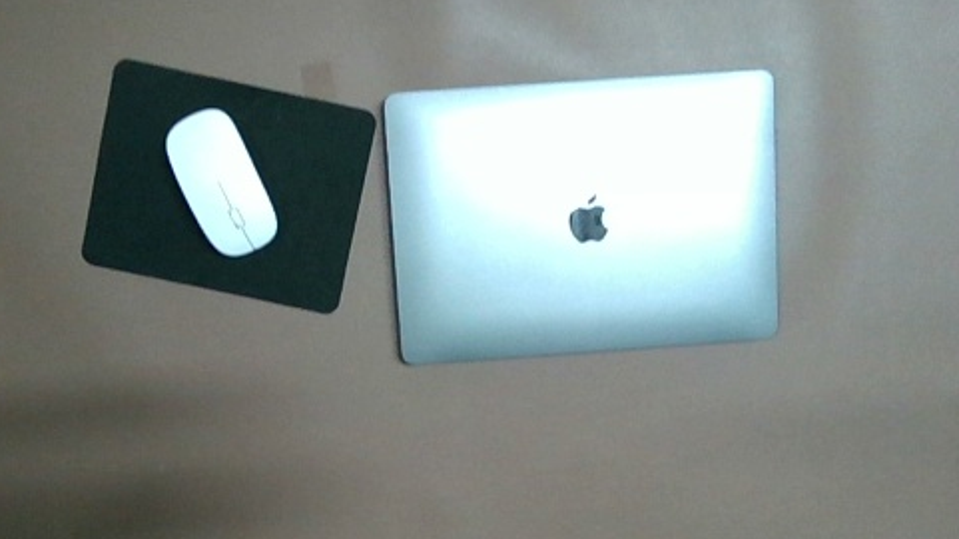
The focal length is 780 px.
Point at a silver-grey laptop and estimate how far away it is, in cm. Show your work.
Location: (577, 218)
Endpoints: (391, 229), (773, 205)
Apparent size = sqrt((773 - 391)^2 + (229 - 205)^2) = 383 px
True size: about 30.2 cm
Distance = focal length * true size / apparent size = 780 * 30.2 / 383 = 61.5 cm
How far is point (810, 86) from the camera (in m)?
0.603
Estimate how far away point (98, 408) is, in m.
0.623
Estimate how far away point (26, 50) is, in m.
0.593
